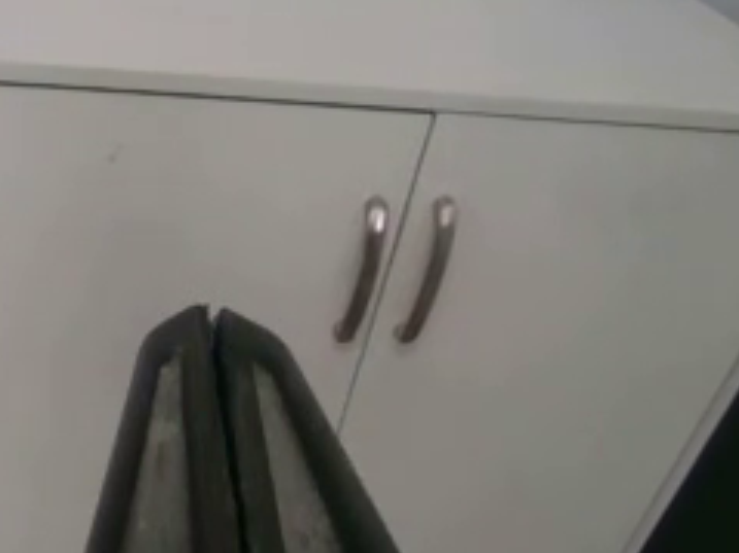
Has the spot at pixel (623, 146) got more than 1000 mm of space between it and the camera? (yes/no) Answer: No.
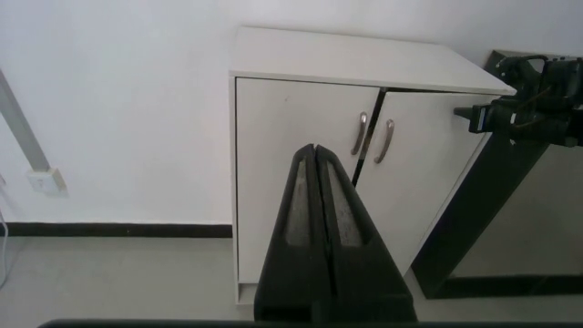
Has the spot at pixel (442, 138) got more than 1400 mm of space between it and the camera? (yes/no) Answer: No.
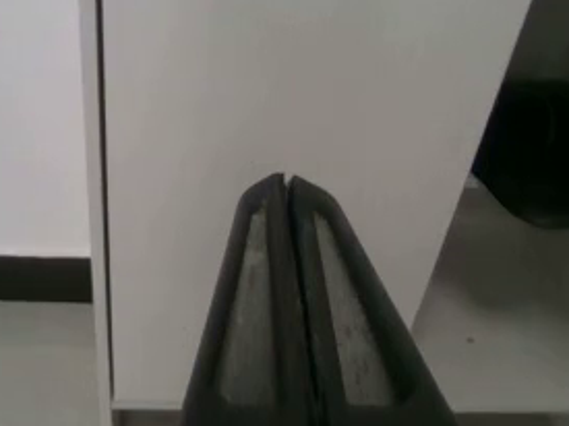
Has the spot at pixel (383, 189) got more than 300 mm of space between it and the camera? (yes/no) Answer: Yes.
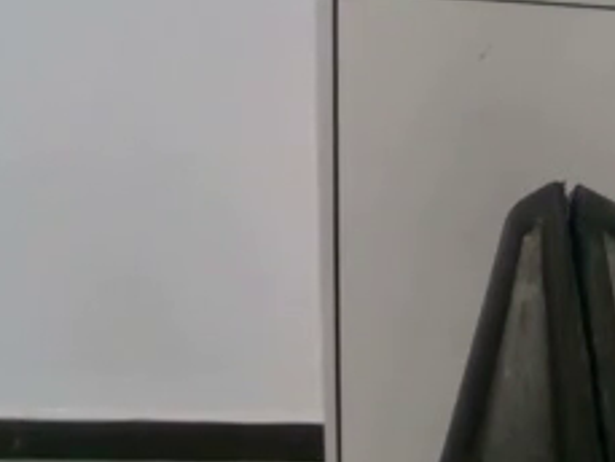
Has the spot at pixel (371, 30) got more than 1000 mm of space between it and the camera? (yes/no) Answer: No.
